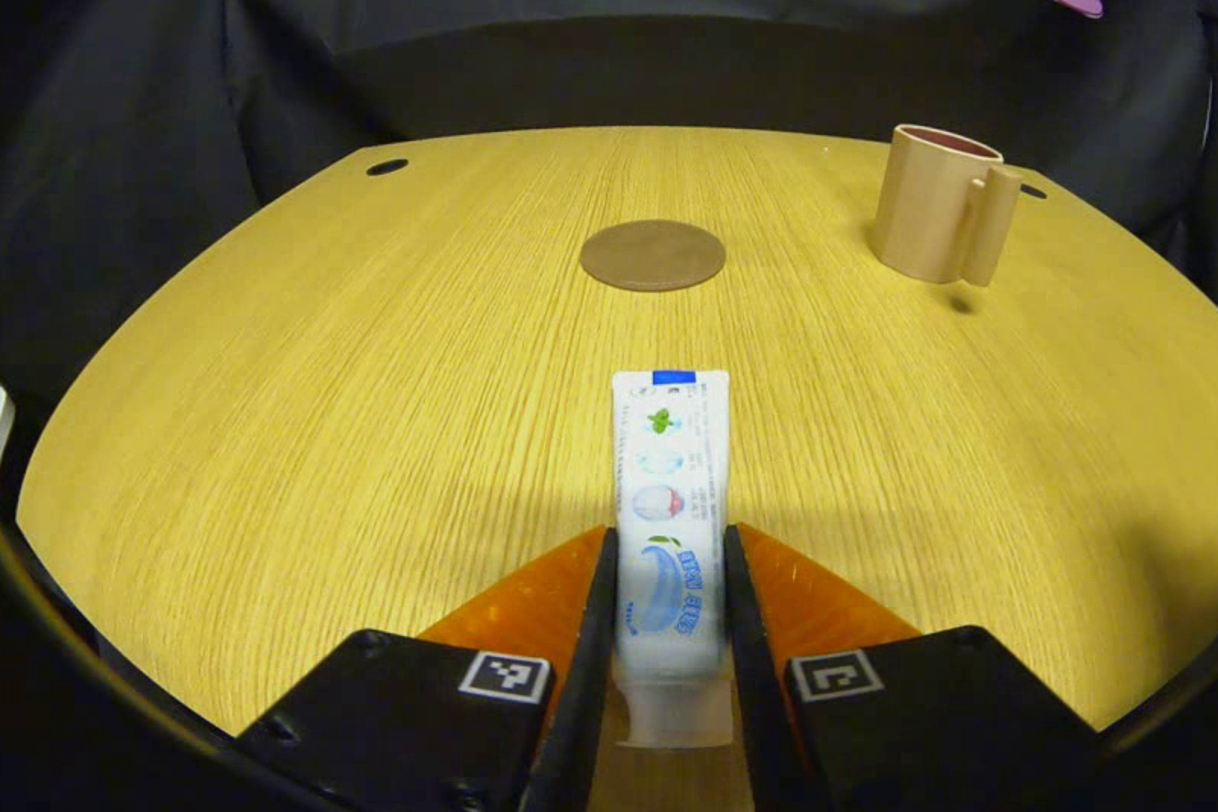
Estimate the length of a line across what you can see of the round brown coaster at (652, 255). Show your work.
Real size ≈ 9.1 cm
Edges: (580, 255), (726, 255)
Apparent size = 726 − 580 = 146 px
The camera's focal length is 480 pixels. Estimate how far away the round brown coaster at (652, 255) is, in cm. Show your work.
Distance from the camera = focal length × real size / apparent size = 480 × 9.1 / 146 = 29.9 cm
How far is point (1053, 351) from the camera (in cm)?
23.7
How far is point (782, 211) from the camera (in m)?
0.36
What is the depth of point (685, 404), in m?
0.14
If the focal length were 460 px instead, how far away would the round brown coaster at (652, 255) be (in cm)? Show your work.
Distance from the camera = focal length × real size / apparent size = 460 × 9.1 / 146 = 28.7 cm
